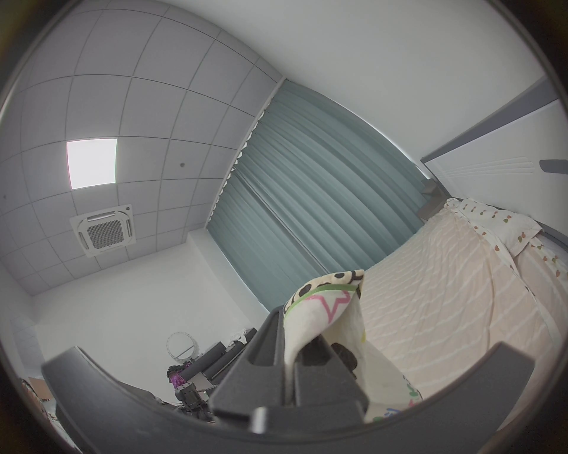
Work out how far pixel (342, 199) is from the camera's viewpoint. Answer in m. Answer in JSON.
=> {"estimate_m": 1.76}
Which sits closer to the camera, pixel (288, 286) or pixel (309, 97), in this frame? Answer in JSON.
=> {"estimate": "pixel (309, 97)"}
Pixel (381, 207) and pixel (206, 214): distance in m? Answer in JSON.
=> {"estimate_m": 3.21}
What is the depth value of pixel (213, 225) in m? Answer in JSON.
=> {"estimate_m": 3.27}
